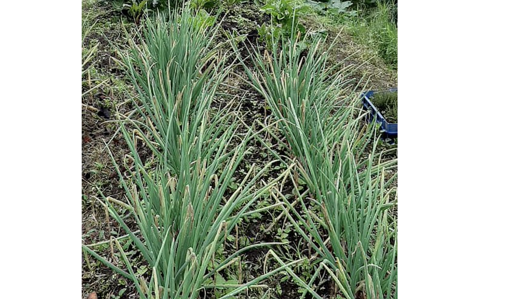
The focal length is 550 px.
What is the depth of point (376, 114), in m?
2.576
